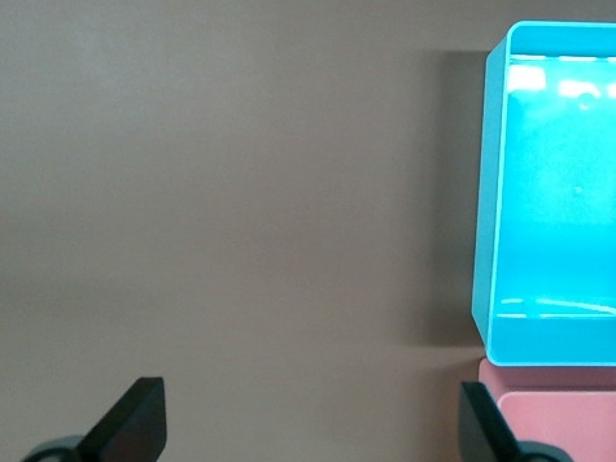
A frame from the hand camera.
Please report the distance between the lens and the spot at pixel <179, 357>.
1. 437 cm
2. 225 cm
3. 60 cm
4. 116 cm
3

please estimate depth for the spot at pixel <560, 378>
1. 50 cm
2. 103 cm
3. 24 cm
1

the camera and the spot at pixel <117, 217> less than 30 cm apart?
1. Yes
2. No
2

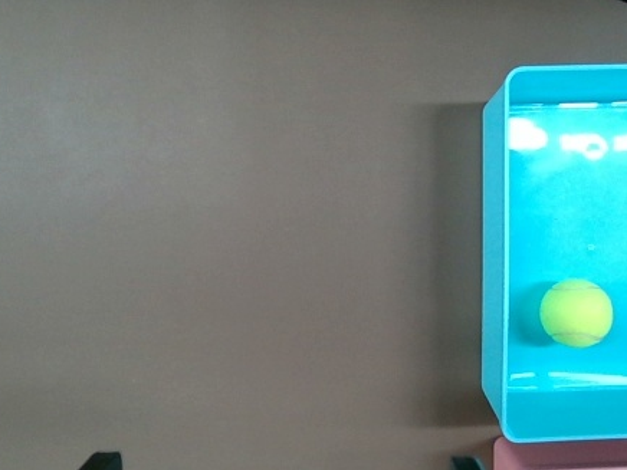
Please report the distance between the lens and the spot at pixel <547, 262>.
1. 56 cm
2. 118 cm
1

please estimate depth for the spot at pixel <353, 390>
1. 57 cm
2. 30 cm
1

the camera and the spot at pixel <6, 147> less than 80 cm apart?
1. No
2. Yes
2

